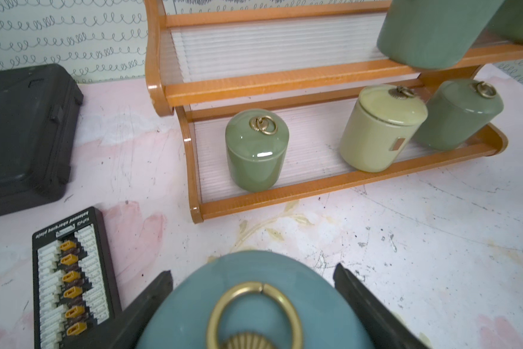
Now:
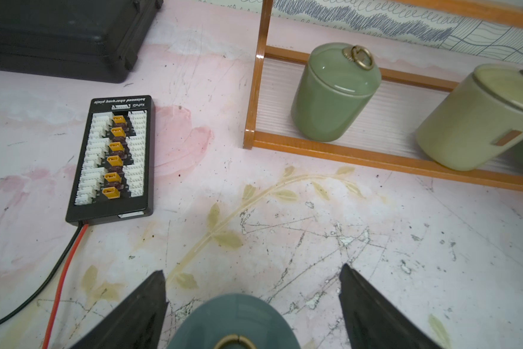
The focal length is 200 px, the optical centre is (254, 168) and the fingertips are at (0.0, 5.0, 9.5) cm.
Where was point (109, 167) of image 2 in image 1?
[68, 302]
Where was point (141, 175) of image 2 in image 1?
[103, 296]
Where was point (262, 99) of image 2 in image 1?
[203, 163]
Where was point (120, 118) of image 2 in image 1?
[67, 244]
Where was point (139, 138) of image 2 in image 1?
[92, 257]
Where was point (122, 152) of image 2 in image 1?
[78, 279]
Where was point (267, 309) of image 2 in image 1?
out of view
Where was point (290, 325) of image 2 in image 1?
out of view
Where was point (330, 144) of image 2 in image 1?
[271, 190]
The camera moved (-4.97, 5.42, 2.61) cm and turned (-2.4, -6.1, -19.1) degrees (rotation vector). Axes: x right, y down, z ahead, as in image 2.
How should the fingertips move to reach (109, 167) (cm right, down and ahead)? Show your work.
Match in image 1: (68, 302)
Lens distortion: small, but non-square pixels can throw off triangulation
Depth ≈ 20.4 cm
Right of the camera = (x - centre x) × depth / focal length = (109 - 254) × 20.4 / 200 = -14.8 cm
Down from the camera = (y - centre y) × depth / focal length = (167 - 168) × 20.4 / 200 = -0.1 cm
Offset = (right, down, depth) - fingertips = (-14.8, -0.1, 20.4) - (0.0, 5.0, 9.5) = (-14.8, -5.1, 10.9) cm
Is that point where the fingertips would close? no
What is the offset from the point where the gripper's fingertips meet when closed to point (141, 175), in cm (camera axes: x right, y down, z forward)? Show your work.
Match in image 1: (103, 296)
Lens distortion: small, but non-square pixels can throw off triangulation
Depth ≈ 20.2 cm
Right of the camera = (x - centre x) × depth / focal length = (141 - 254) × 20.2 / 200 = -11.4 cm
Down from the camera = (y - centre y) × depth / focal length = (175 - 168) × 20.2 / 200 = 0.7 cm
Offset = (right, down, depth) - fingertips = (-11.4, 0.7, 20.2) - (0.0, 5.0, 9.5) = (-11.4, -4.3, 10.7) cm
Is that point where the fingertips would close? no
